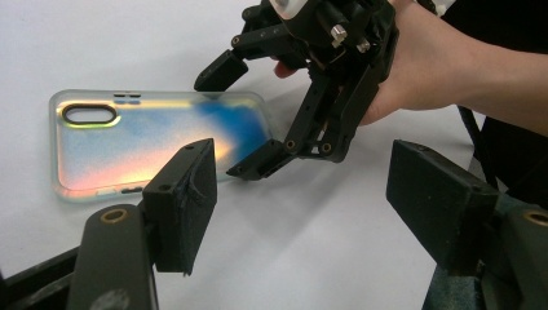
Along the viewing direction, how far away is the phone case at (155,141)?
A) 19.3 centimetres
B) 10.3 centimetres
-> A
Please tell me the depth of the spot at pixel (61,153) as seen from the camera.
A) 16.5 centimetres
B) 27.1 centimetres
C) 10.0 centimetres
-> A
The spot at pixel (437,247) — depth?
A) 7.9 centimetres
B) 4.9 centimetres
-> A
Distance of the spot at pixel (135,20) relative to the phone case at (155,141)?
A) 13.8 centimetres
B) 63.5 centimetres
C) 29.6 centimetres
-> A
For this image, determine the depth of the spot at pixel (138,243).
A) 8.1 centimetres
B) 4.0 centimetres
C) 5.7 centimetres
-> C
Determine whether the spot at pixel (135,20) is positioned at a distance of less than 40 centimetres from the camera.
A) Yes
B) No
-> A
